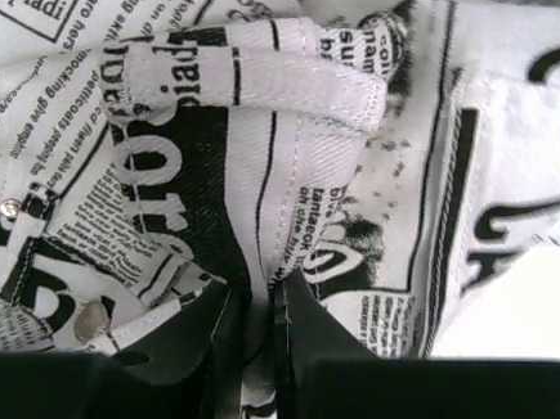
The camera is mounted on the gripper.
[request] Find a metal stud and give the pixel. Format: JSON
[reply] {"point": [92, 319]}
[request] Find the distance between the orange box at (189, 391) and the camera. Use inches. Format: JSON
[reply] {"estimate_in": null}
[request] Which lies at a shorter distance from the camera: the point at (412, 296) or the point at (180, 338)? Format: JSON
[reply] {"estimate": "point at (180, 338)"}
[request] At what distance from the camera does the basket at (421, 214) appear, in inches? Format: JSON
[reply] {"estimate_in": null}
